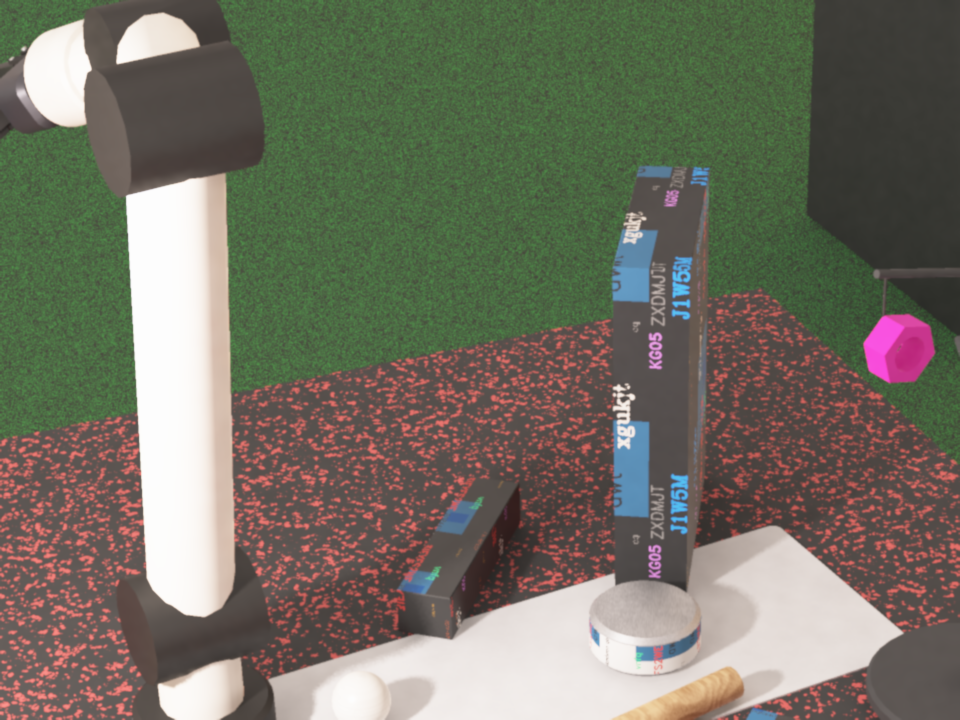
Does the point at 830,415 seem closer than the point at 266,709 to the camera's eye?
No

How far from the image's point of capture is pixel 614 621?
1683mm

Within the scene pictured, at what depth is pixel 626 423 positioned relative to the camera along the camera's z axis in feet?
5.588

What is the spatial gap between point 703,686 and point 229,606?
35.0 cm

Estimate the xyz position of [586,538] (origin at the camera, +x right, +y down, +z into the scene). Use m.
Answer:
(0.088, 0.148, 1.855)

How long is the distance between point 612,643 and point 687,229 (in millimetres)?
318

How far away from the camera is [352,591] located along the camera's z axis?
5.895ft

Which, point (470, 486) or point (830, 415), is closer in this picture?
point (470, 486)

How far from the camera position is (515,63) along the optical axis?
456.9 cm

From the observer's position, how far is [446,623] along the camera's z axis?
1723 millimetres

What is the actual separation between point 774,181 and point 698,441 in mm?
2229

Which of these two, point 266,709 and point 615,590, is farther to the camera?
point 615,590

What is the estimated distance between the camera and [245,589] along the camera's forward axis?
5.120 feet

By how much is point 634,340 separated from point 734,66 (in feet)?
9.605

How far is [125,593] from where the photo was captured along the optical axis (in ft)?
5.135

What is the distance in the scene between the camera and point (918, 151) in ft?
11.295

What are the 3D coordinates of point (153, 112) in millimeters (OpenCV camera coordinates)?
(-190, -144, 1297)
